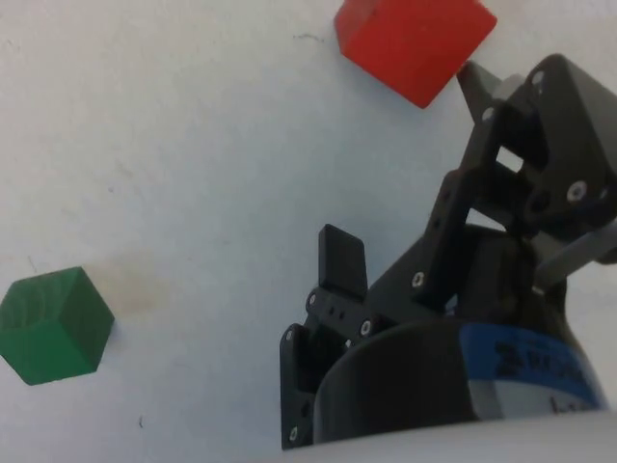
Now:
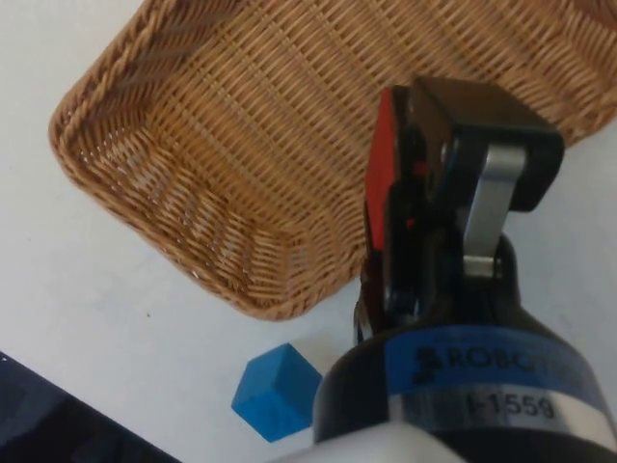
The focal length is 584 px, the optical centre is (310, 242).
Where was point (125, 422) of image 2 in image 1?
out of view
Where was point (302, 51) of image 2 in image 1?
out of view
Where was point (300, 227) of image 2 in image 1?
out of view
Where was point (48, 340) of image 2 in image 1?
out of view
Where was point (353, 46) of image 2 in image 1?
out of view
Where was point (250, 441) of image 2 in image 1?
out of view
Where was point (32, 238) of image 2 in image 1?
out of view
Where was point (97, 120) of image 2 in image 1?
out of view
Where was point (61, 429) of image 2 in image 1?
out of view
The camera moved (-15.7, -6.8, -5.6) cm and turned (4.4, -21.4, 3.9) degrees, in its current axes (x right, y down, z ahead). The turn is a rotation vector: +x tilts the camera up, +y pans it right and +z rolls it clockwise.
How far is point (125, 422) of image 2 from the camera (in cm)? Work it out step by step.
Match in image 1: out of view, so can't triangulate
Depth by eye ≈ 60.6 cm
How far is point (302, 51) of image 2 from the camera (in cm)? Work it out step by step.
Match in image 1: out of view, so can't triangulate
Depth by eye ≈ 33.7 cm
